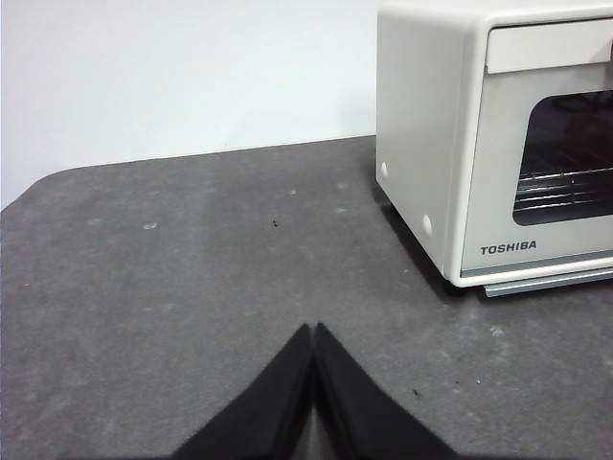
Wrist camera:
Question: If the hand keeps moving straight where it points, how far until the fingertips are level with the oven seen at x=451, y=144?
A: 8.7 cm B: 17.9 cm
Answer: B

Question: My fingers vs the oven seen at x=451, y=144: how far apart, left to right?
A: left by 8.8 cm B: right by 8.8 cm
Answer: B

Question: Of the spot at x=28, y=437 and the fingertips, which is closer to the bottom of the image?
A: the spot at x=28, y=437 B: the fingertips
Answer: A

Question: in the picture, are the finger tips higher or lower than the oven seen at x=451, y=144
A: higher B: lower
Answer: B

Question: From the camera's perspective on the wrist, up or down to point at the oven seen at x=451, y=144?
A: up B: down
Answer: A

